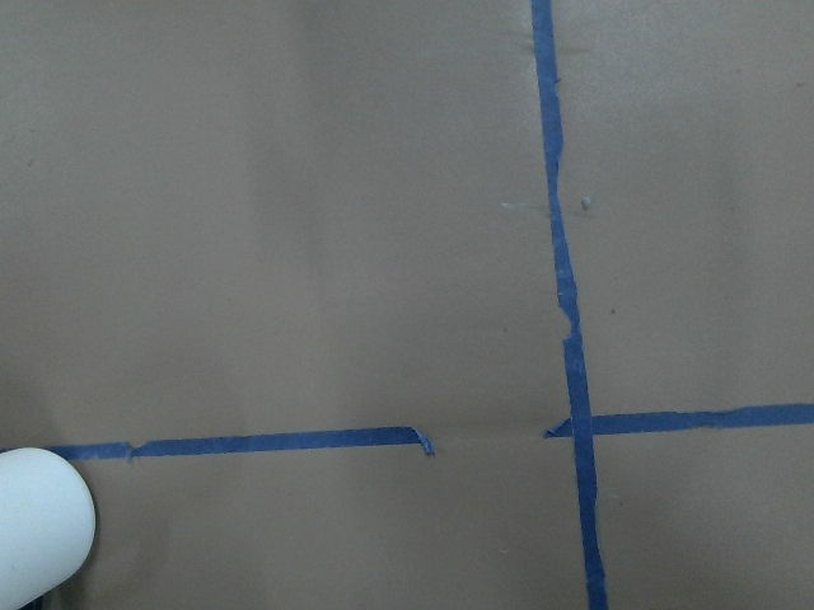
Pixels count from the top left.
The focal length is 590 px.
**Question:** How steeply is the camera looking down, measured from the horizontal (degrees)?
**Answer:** Approx. 77°.

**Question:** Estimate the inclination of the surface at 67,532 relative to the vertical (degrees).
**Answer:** Approx. 3°.

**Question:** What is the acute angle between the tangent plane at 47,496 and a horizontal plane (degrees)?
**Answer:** Approx. 88°.

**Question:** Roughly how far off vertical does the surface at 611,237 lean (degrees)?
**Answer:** Approx. 90°.

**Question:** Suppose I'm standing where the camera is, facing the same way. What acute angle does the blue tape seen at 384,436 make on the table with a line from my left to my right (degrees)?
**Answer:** Approx. 5°.

